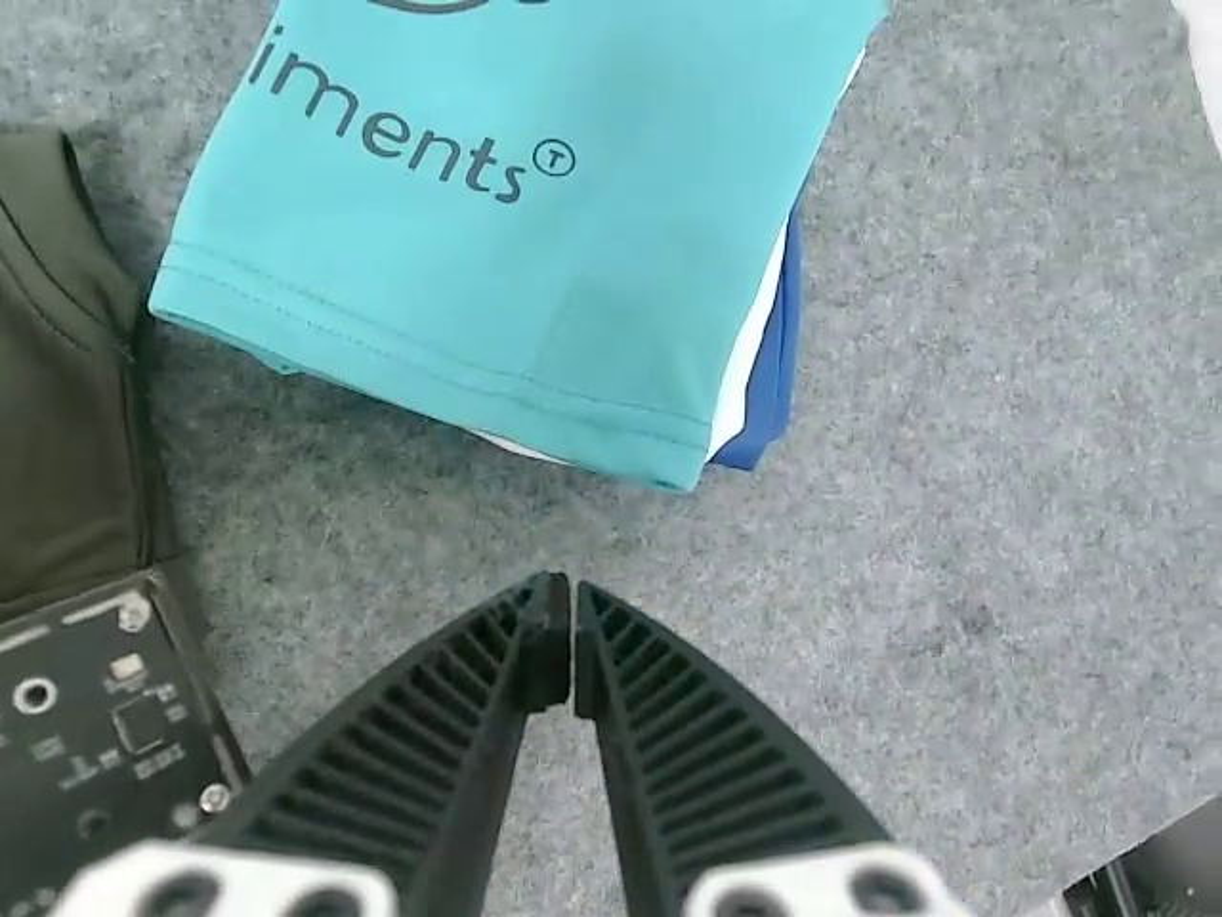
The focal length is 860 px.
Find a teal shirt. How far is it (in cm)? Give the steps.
Position in the image: (537, 213)
Endpoints: (223, 112), (800, 251)
Size in the image = sqrt((800 - 223)**2 + (251 - 112)**2) = 594 px
Real size ~ 16.9 cm
Depth = focal length * real size / size in the image = 860 * 16.9 / 594 = 24.5 cm
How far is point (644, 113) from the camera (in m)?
0.233
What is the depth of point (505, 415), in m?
0.218
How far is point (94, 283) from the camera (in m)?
0.226
